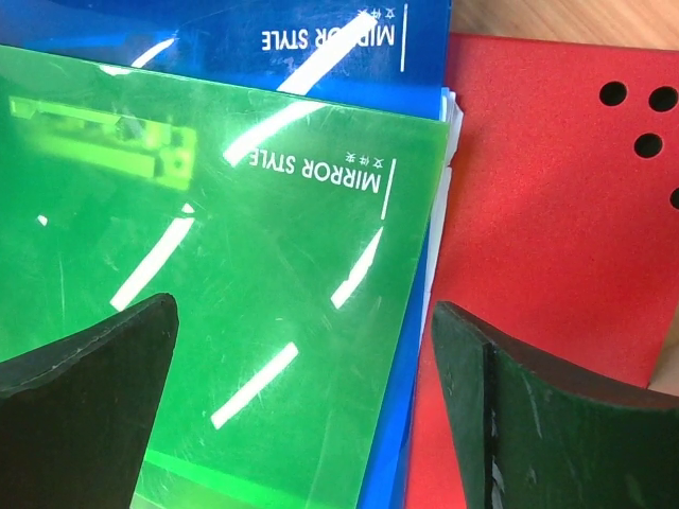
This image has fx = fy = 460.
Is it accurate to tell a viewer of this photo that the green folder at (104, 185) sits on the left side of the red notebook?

Yes

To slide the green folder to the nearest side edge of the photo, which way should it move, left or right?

Left

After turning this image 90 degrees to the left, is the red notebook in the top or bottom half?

Top

